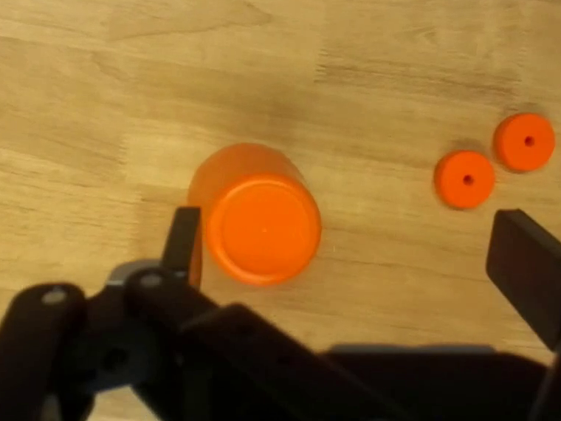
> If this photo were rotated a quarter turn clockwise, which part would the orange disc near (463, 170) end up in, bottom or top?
bottom
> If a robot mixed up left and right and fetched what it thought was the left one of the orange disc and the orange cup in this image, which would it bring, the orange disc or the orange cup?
the orange disc
